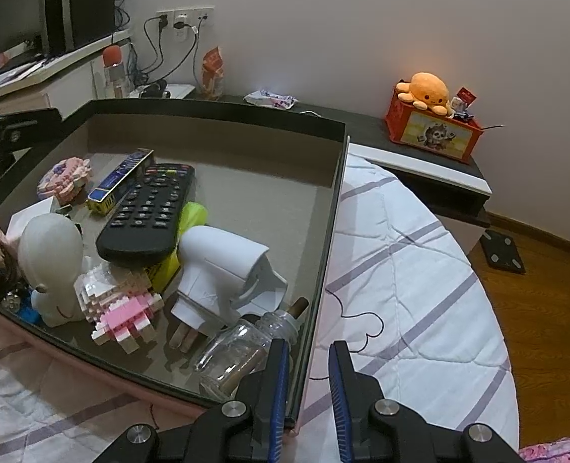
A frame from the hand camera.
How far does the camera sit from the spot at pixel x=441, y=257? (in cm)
Approx. 22.8 cm
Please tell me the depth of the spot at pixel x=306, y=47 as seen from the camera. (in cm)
Approx. 102.0 cm
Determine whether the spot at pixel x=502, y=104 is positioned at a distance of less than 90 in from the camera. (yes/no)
Yes
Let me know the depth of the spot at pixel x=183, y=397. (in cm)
Approx. 10.0 cm
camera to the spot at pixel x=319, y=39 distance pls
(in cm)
Approx. 99.0 cm
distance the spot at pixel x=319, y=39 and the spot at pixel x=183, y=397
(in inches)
Approx. 47.0 in
